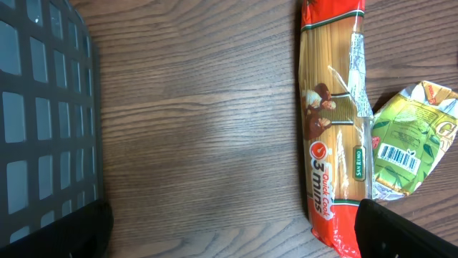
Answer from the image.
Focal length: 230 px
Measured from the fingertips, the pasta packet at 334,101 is 0.175 m away.
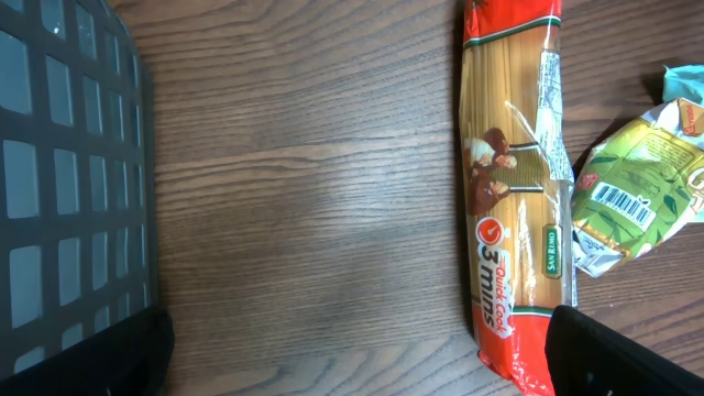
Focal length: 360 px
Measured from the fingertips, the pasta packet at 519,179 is 0.171 m away.
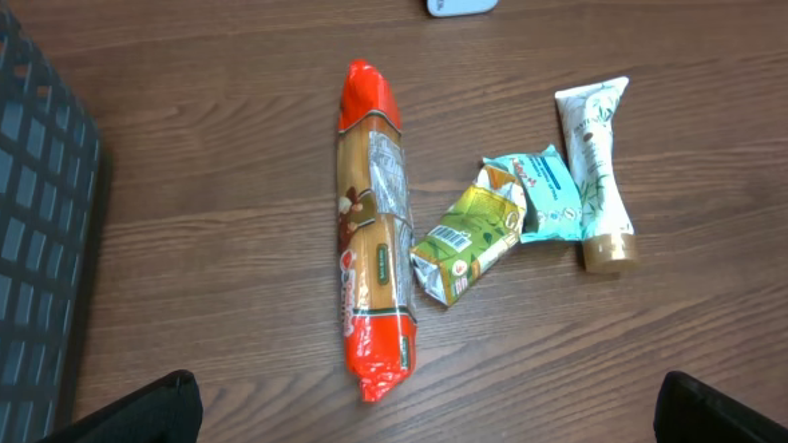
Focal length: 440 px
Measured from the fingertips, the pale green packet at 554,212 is 0.324 m away.
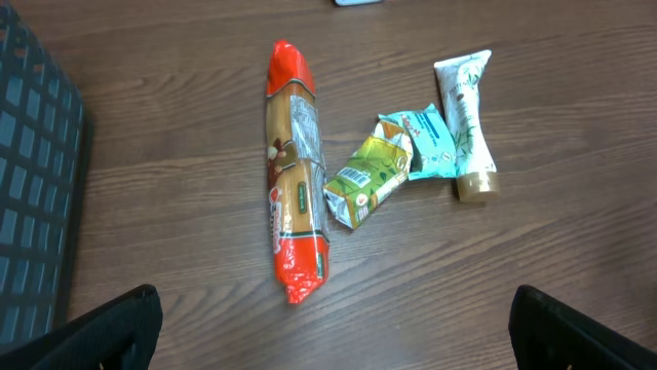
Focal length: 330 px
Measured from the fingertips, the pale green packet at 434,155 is 0.322 m away.
